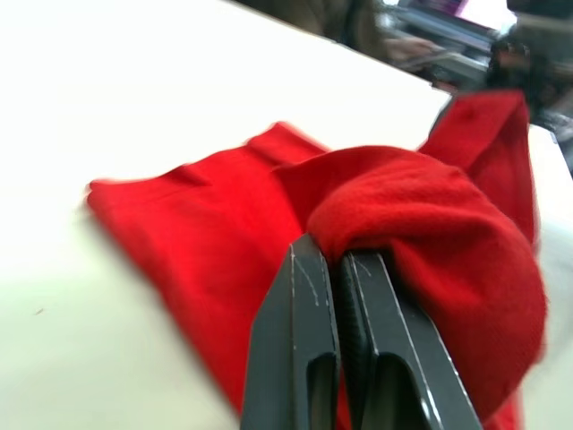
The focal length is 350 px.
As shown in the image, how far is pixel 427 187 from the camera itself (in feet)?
0.272

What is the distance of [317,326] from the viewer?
0.060 meters

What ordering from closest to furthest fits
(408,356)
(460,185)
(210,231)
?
1. (408,356)
2. (460,185)
3. (210,231)

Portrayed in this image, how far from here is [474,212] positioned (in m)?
0.077

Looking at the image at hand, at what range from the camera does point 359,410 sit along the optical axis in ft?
0.202

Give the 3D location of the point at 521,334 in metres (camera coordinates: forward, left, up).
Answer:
(0.067, -0.045, -0.023)

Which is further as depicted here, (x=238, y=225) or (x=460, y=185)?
(x=238, y=225)

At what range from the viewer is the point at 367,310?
6.2 centimetres

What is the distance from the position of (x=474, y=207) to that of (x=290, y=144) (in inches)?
8.94

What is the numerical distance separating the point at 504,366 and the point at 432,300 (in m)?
0.019

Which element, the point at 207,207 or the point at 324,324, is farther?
the point at 207,207

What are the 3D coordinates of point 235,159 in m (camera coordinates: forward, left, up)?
(0.243, 0.035, 0.038)

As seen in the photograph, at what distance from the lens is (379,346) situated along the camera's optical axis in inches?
2.25

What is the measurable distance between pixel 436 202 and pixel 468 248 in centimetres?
1.3

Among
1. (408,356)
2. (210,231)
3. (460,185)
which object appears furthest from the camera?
(210,231)

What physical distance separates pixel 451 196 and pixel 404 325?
0.119 ft

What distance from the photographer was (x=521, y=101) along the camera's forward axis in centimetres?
14.7

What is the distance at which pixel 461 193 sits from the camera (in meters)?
0.083

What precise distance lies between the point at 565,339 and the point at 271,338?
254 mm

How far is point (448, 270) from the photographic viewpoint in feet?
0.234

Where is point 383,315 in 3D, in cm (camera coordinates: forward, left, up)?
(6.1, -1.7, -1.8)

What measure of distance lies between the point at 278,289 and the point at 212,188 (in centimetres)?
15.0
